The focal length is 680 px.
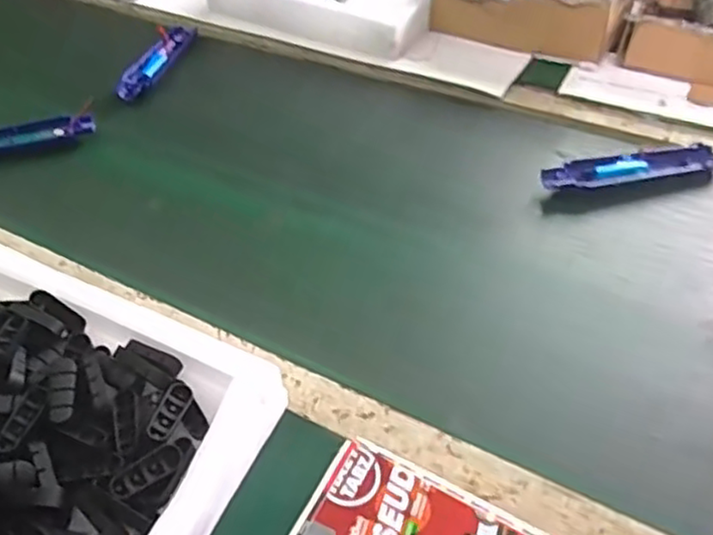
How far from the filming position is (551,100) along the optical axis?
78.2cm

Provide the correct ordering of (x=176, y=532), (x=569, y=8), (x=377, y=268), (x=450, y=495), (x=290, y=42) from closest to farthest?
(x=176, y=532), (x=450, y=495), (x=377, y=268), (x=569, y=8), (x=290, y=42)

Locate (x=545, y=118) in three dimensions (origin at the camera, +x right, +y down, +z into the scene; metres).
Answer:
(0.197, -0.157, 0.760)

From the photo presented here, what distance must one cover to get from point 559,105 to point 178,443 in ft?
1.84

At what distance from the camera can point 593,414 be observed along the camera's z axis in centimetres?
53.6

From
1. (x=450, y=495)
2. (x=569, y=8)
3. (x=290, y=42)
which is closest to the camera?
(x=450, y=495)

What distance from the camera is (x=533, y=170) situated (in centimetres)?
69.7

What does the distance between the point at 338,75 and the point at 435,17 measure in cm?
15.0

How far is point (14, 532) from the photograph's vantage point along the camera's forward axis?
358mm

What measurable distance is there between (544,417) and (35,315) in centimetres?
39.7

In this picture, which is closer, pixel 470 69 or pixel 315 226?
pixel 315 226

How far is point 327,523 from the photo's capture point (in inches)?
16.25

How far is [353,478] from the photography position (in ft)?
1.42

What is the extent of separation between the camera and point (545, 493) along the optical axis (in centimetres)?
45.5

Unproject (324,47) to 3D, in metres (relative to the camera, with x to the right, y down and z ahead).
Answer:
(-0.043, -0.276, 0.868)

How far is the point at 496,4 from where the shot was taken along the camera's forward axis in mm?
820

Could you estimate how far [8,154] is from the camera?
71.0 centimetres

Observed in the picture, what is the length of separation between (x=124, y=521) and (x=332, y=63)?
0.60 metres

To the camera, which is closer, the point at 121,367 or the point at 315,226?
the point at 121,367

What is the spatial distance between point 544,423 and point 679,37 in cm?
47.0

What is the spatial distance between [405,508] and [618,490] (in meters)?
0.17

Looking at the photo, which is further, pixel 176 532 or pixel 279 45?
pixel 279 45

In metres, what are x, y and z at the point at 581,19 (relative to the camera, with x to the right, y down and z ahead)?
(0.242, -0.271, 0.793)
